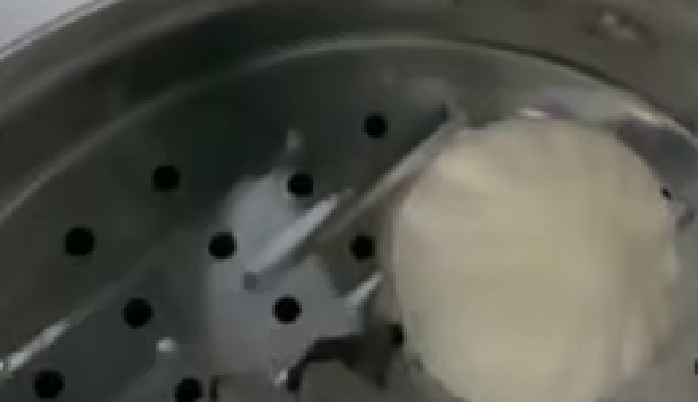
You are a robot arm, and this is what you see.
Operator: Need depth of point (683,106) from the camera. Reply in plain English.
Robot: The distance between the lens and point (683,106) is 22.4 cm.
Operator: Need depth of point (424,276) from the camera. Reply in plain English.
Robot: The distance between the lens and point (424,276) is 22.4 cm.
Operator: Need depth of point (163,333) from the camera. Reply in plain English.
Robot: The distance between the lens and point (163,333) is 23.5 cm.
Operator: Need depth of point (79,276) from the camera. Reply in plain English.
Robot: The distance between the lens and point (79,276) is 23.5 cm.
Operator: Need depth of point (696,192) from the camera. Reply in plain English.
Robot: The distance between the lens and point (696,192) is 24.0 cm.
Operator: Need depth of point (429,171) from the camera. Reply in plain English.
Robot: The distance between the lens and point (429,171) is 22.8 cm.
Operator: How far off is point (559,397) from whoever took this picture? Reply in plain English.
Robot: Seen from the camera, point (559,397) lies at a depth of 23.6 cm.
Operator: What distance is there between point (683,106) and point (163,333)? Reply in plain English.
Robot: Point (163,333) lies at a distance from point (683,106) of about 14.5 cm.
